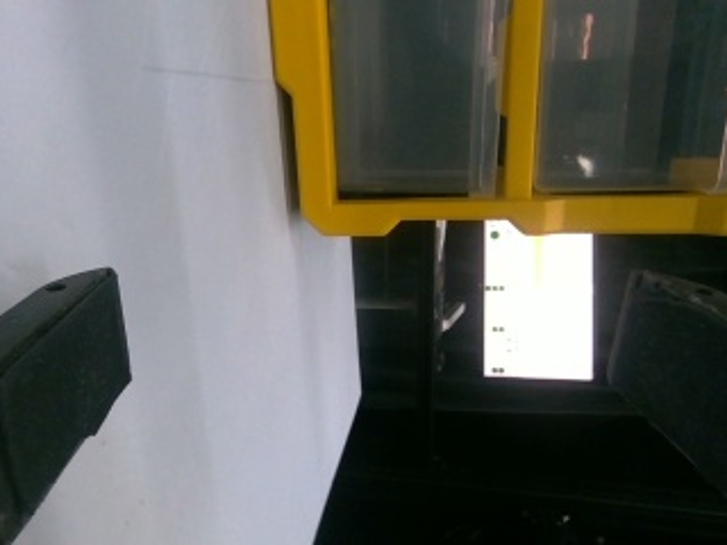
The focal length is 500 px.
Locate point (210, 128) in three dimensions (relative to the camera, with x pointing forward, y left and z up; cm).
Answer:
(17.2, 5.5, 5.1)

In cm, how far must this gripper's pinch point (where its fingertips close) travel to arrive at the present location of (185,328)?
7.5

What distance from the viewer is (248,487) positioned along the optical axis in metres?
0.212

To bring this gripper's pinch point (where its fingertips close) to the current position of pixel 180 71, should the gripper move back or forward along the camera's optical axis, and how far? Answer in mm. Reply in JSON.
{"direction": "forward", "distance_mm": 40}

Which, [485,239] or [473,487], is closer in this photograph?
[473,487]

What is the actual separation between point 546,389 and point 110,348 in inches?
61.16

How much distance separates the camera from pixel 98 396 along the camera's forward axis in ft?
0.247

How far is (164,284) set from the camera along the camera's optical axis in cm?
14.6

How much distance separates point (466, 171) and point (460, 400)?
4.085 ft

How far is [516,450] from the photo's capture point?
1.308 metres

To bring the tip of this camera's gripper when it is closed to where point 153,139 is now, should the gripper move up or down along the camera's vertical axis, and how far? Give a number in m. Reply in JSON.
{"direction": "up", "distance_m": 0.045}

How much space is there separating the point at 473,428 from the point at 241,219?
1242mm

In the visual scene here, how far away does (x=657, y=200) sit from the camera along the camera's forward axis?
22.7 cm

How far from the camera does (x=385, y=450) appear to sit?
1284 mm

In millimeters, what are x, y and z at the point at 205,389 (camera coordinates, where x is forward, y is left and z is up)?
(173, 56, -42)

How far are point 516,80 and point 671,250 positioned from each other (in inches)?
75.90

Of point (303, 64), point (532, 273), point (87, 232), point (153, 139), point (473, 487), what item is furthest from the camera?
point (532, 273)

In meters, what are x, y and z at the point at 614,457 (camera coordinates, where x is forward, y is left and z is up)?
(1.276, -0.623, -0.463)

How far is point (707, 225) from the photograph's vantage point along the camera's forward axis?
0.226 m

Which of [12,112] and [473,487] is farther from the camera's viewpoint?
[473,487]

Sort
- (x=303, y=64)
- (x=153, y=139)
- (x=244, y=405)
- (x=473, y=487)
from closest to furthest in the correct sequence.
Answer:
(x=153, y=139) → (x=244, y=405) → (x=303, y=64) → (x=473, y=487)

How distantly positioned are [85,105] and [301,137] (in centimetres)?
13.7

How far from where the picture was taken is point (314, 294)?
1.033 ft

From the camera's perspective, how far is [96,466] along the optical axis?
0.382 ft

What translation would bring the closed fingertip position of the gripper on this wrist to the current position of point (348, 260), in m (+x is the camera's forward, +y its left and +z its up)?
(0.307, 0.013, 0.017)

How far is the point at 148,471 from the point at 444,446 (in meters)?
1.269

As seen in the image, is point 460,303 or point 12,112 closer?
point 12,112
